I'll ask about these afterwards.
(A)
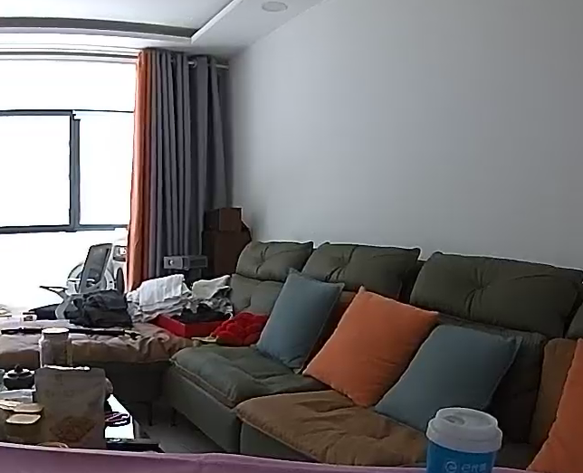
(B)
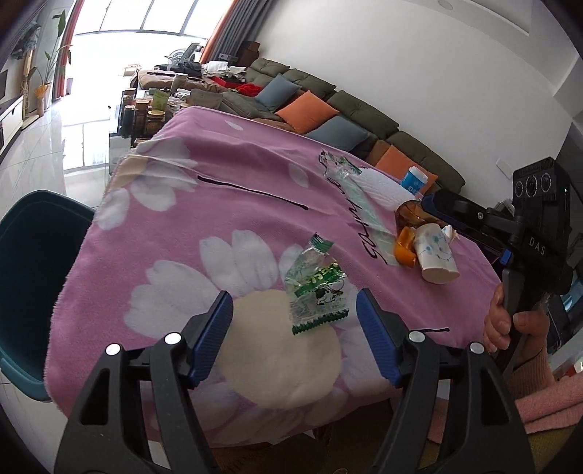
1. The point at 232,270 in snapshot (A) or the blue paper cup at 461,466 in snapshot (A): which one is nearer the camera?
Closer: the blue paper cup at 461,466 in snapshot (A)
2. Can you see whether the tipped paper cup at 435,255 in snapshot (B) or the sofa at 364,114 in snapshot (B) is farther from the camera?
The farther one is the sofa.
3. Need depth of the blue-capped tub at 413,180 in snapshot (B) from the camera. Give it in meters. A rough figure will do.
Around 0.5 metres.
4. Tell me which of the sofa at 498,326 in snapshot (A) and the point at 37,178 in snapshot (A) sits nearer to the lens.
I'd say the sofa at 498,326 in snapshot (A).
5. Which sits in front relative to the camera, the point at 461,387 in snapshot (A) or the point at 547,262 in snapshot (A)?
The point at 461,387 in snapshot (A) is nearer the lens.
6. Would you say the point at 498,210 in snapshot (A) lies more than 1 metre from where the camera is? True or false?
True
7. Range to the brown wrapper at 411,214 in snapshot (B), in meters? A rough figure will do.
0.3 metres from the camera.
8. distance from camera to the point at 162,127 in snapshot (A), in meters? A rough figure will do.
Close to 3.8 metres.
